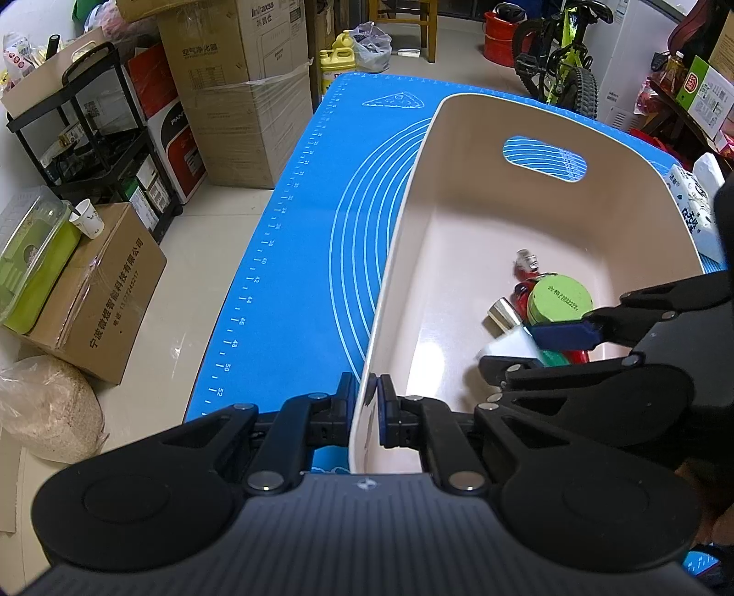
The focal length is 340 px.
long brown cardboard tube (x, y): not in view
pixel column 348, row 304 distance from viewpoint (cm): 26.3
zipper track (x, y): can't see any zipper track
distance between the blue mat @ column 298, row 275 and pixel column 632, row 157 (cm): 30.9
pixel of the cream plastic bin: column 459, row 138
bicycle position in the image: column 564, row 60
